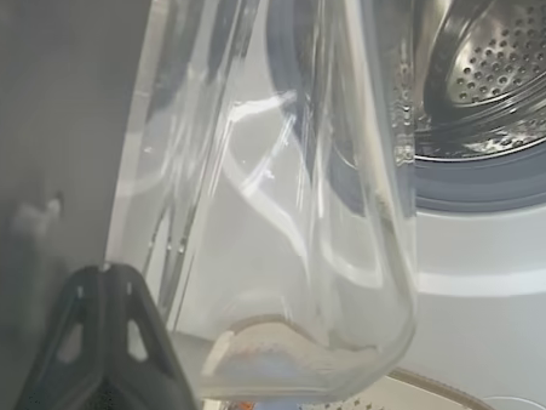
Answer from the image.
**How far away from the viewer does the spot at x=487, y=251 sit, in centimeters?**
58.3 cm

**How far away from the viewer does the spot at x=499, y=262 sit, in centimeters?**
58.8 cm

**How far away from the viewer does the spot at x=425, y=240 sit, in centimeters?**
58.5 cm

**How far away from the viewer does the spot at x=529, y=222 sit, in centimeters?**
56.7 cm

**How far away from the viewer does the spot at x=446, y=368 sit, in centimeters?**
63.9 cm

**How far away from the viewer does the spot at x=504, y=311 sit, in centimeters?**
59.4 cm

